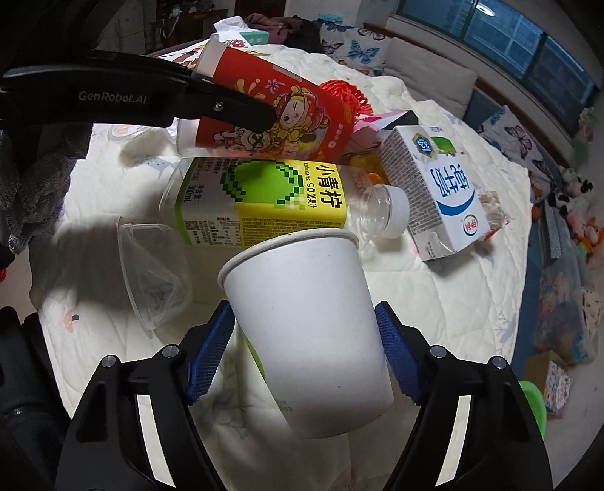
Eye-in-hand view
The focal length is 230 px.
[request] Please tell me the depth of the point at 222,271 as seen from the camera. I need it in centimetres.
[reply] 9.5 centimetres
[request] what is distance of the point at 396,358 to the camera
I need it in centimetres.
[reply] 8.3 centimetres
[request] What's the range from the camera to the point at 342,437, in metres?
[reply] 0.103 metres
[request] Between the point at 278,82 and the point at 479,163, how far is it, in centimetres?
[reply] 37.5 centimetres
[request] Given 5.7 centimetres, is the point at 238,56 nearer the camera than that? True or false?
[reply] false
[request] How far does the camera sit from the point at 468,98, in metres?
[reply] 0.914 metres
